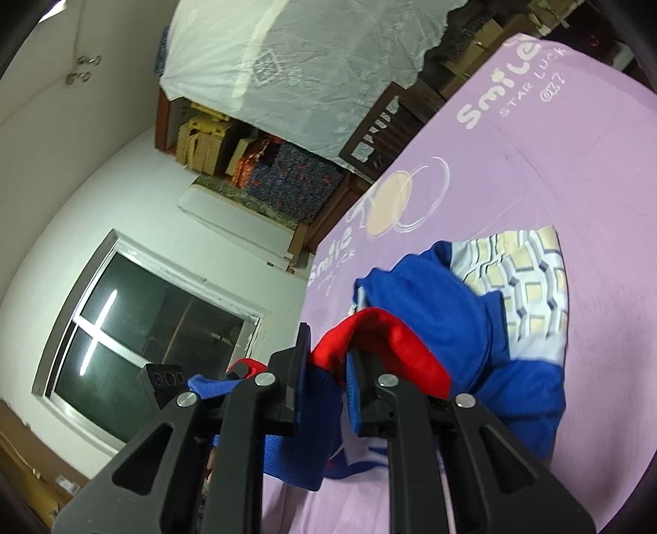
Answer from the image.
Input: I'm trying to tell which is farther from the camera, the spot at [441, 317] or the spot at [300, 184].
Output: The spot at [300, 184].
Input: I'm trying to tell which is farther from the camera, the spot at [346, 267] or the spot at [322, 206].
Output: The spot at [322, 206].
Input: I'm trying to tell which is farther from the camera, the spot at [285, 468] or the spot at [271, 327].
Output: The spot at [271, 327].
Input: If I'm looking through this camera, how far away is the spot at [359, 53]?
Output: 27.5 inches.
Input: Report the point-to-point distance between the spot at [322, 206] and the spot at [359, 53].
Output: 38.8 inches.
